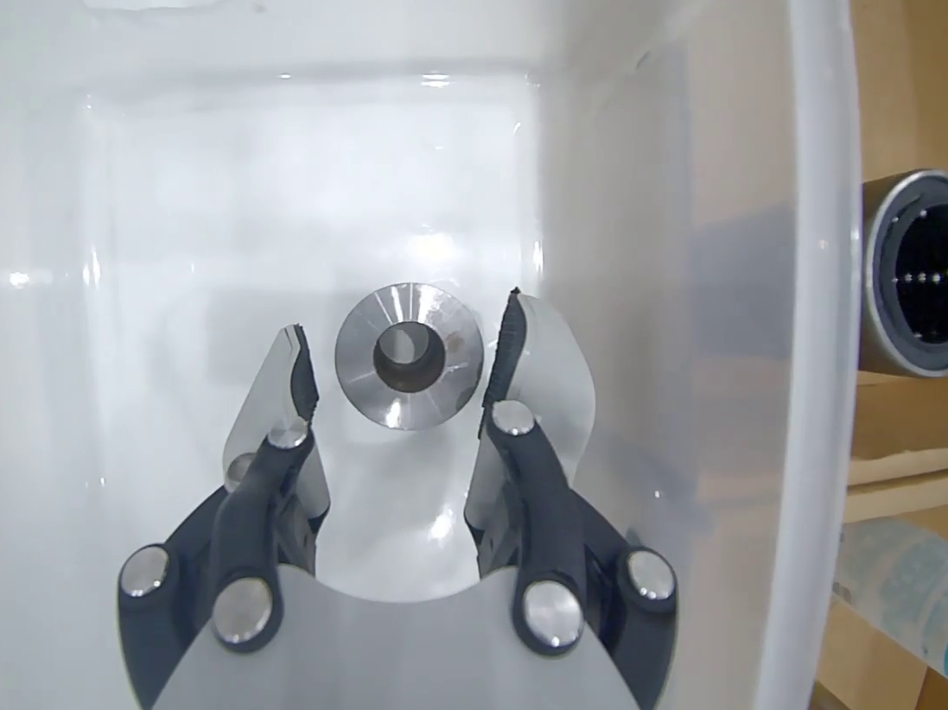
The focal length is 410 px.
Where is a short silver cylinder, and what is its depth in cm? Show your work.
Location: (409, 351)
Edges: (335, 356), (482, 356)
Apparent size = 482 - 335 = 147 px
Actual size ≈ 3.8 cm
Depth = focal length · actual size / apparent size = 410 · 3.8 / 147 = 10.6 cm
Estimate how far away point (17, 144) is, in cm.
14.1
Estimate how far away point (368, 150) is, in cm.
15.0
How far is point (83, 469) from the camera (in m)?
0.153
